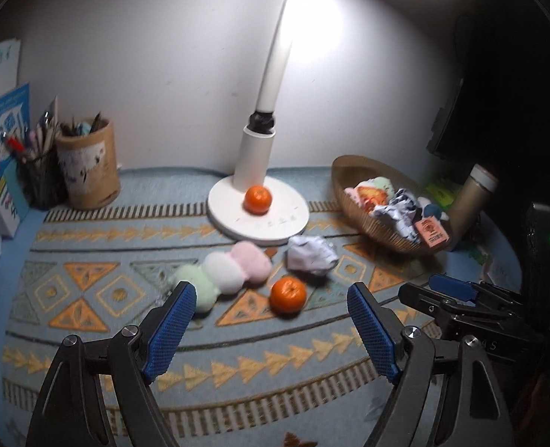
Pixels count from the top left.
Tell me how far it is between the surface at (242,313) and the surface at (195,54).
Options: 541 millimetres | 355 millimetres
355 millimetres
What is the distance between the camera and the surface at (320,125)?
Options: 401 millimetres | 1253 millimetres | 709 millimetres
401 millimetres
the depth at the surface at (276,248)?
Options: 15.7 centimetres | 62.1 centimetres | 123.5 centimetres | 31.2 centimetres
31.2 centimetres
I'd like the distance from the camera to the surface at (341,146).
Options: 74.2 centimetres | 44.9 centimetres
44.9 centimetres
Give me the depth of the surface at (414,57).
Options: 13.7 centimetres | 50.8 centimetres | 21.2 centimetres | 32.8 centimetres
32.8 centimetres
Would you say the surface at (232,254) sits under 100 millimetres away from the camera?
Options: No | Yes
No
